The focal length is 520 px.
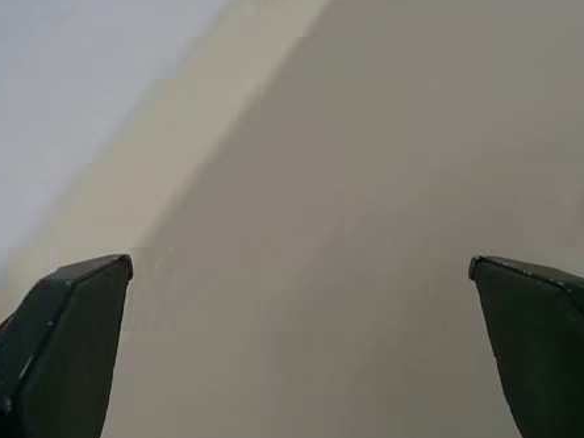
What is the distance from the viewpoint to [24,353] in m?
0.061

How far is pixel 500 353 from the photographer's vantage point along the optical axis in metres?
0.095

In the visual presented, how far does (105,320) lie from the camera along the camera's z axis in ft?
0.279

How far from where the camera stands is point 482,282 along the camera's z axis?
4.12 inches

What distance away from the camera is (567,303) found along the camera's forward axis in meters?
0.076

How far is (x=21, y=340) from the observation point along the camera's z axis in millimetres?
63
